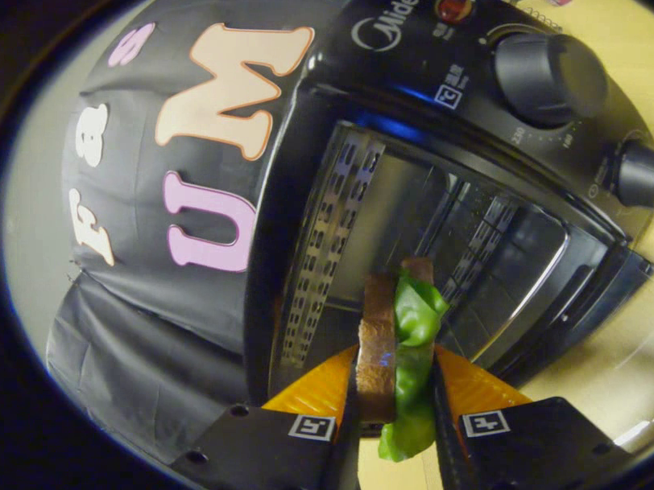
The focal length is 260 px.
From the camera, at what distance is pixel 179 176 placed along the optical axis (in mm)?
571

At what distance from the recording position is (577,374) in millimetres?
97

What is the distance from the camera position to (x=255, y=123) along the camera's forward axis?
497 mm

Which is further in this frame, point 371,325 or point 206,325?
point 206,325

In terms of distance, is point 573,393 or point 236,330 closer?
point 573,393

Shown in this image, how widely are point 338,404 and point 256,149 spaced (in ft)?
1.850

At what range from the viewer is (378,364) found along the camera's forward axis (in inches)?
3.85

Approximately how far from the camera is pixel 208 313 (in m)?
0.808

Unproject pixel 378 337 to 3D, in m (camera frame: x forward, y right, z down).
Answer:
(0.107, 0.020, 0.046)

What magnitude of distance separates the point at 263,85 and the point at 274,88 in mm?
27

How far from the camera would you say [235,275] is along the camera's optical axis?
0.731 metres

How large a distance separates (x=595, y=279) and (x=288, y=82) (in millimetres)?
595

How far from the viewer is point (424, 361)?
0.097 metres

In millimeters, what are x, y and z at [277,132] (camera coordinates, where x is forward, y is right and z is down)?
(508, -119, -268)

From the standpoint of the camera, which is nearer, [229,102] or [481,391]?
[481,391]

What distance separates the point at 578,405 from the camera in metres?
0.081

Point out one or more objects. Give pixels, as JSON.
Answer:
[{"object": "red indicator lamp", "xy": [453, 6]}, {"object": "black toaster oven", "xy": [391, 48]}]

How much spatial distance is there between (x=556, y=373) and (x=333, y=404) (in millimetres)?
172
